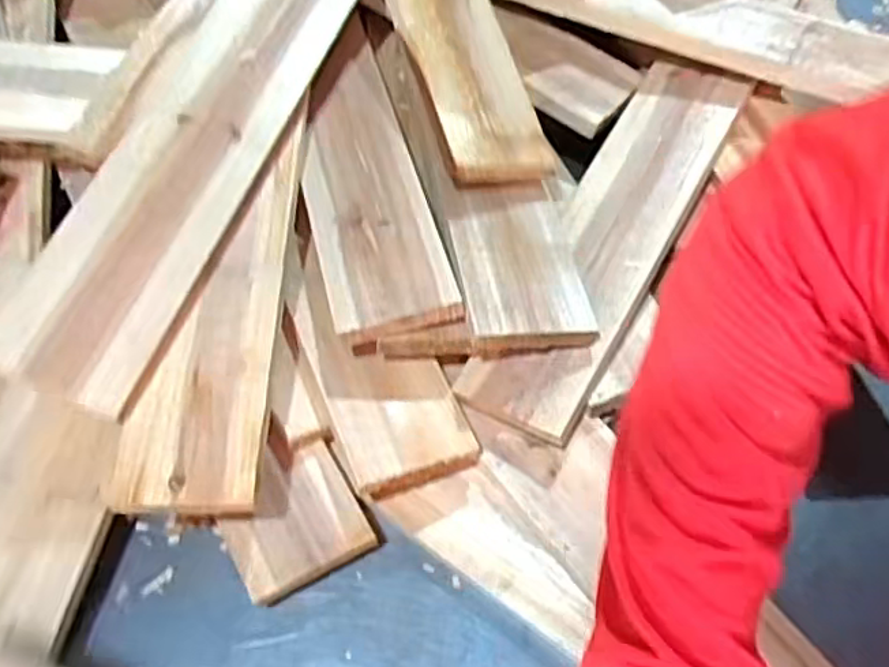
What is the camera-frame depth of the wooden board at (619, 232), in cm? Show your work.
Edges: (697, 70), (504, 425)
Real size parallel to the image plane ≈ 28.2 cm
Size in the image = √((697 − 504)² + (425 − 70)²) = 404 px
Focal length ≈ 780 px
Distance from the camera = focal length × real size / size in the image = 780 × 28.2 / 404 = 54.4 cm
